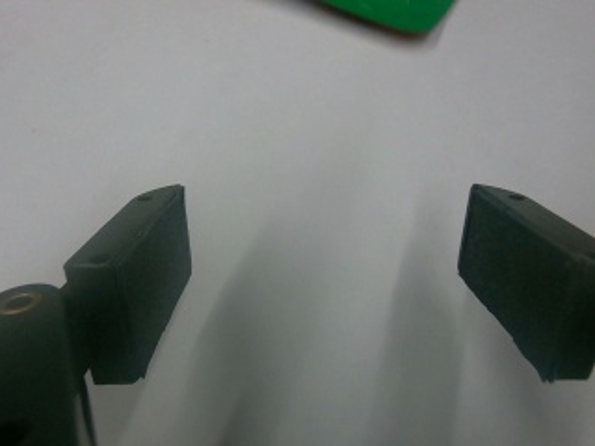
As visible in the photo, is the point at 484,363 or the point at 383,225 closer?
the point at 484,363

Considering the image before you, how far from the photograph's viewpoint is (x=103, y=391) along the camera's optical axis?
0.309 feet

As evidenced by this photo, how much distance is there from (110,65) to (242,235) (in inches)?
3.83

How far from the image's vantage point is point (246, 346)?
4.27 inches

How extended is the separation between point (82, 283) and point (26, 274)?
0.188 ft

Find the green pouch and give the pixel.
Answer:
(389,13)

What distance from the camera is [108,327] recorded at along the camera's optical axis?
0.071 metres

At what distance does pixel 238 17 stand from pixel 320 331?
0.139 meters

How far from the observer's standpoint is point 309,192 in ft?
0.430

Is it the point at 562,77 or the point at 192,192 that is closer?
the point at 192,192

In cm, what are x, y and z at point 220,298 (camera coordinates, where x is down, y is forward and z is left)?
(2.0, 10.6, 2.0)

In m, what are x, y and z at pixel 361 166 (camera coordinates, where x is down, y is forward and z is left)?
(-0.019, 0.136, -0.022)

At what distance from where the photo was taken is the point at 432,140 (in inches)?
5.51

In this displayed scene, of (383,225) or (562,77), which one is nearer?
(383,225)

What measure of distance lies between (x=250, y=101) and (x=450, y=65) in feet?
0.262

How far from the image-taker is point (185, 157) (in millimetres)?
135

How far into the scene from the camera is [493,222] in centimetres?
8.3

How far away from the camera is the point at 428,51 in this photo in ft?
0.530
